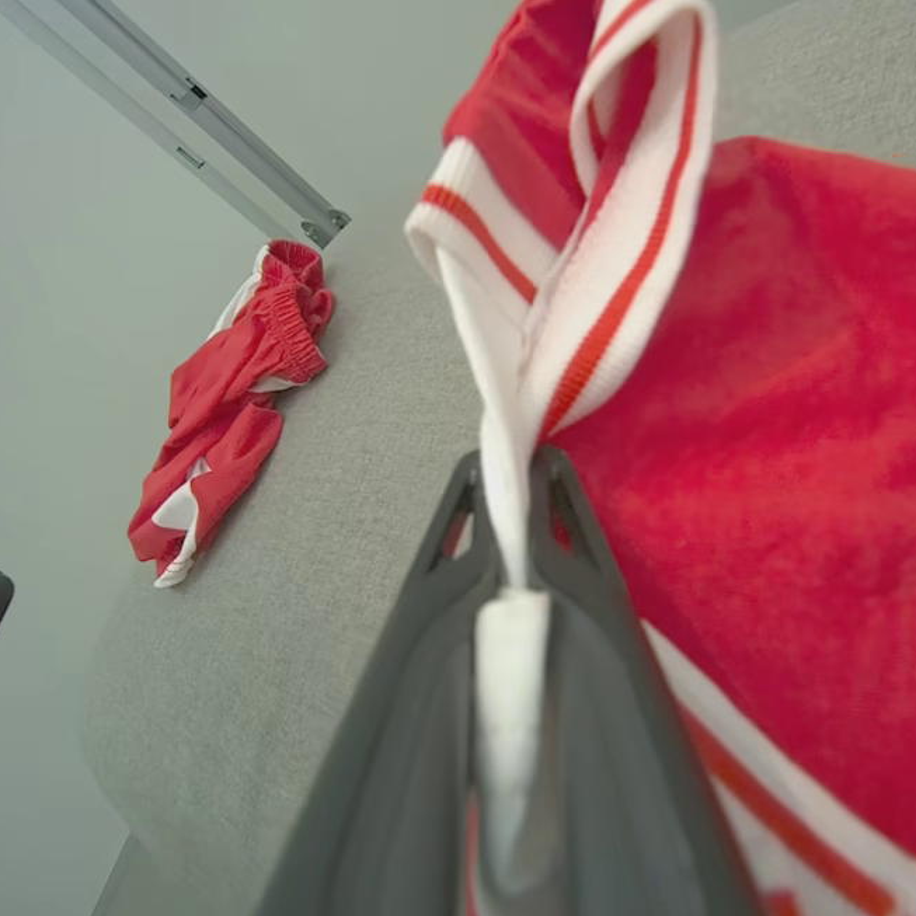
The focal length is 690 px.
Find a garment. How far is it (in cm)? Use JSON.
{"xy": [254, 361], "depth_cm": 43.1}
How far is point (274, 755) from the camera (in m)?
0.294
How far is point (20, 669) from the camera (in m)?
0.790
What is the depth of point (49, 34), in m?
0.835
